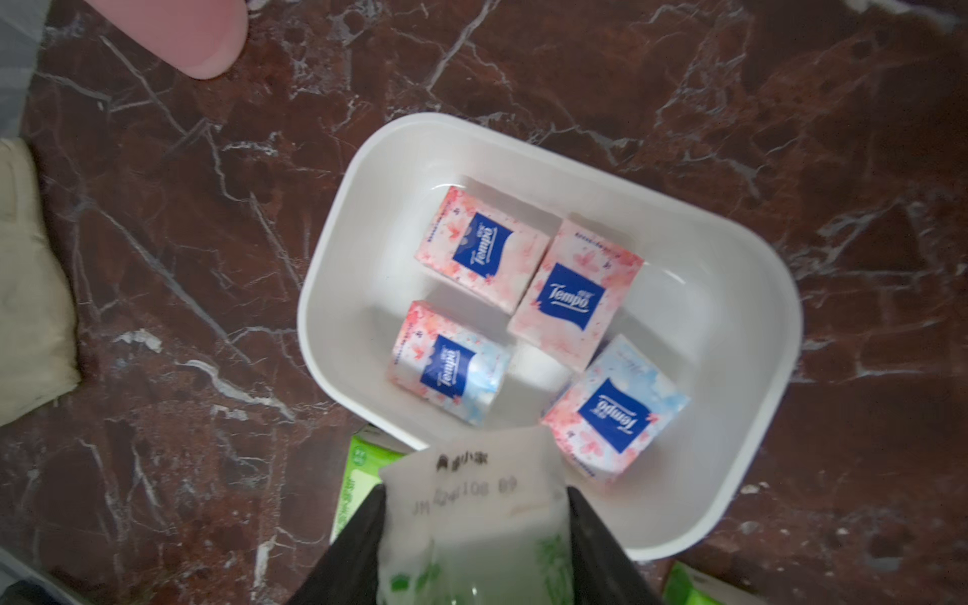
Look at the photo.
1. If a cloth is pulled across the picture starting from the left edge, which gets covered first: the green packet seen at 378,450 or the pink packet seen at 583,280?
A) the pink packet
B) the green packet
B)
2. Viewed upside down, would the pink packet seen at 583,280 look higher in the photo than the green packet seen at 378,450?
A) yes
B) no
B)
3. For the pink packet seen at 583,280 to have a larger x coordinate than the green packet seen at 378,450, which way must the x-axis increase across the image: left or right?
A) right
B) left
A)
